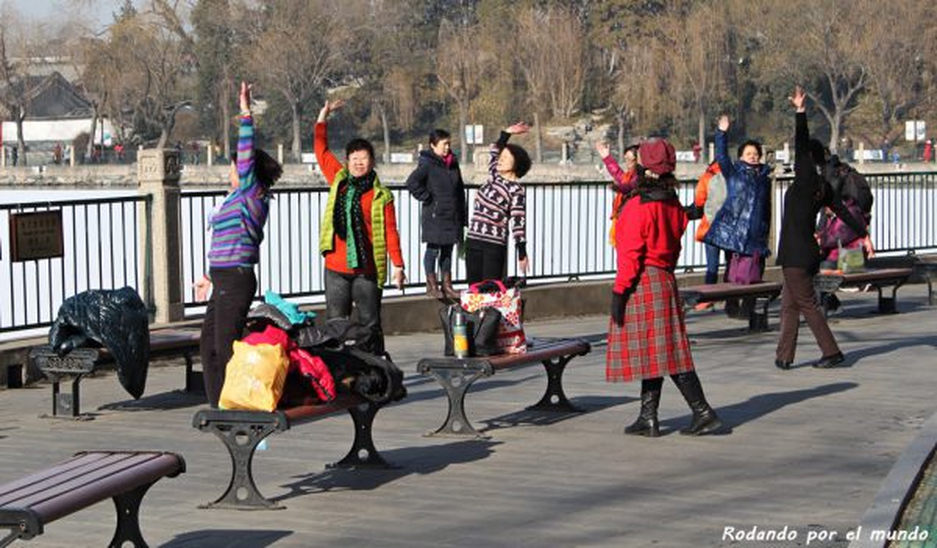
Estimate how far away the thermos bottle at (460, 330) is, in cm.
1067.2
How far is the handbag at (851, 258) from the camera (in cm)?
1823.4
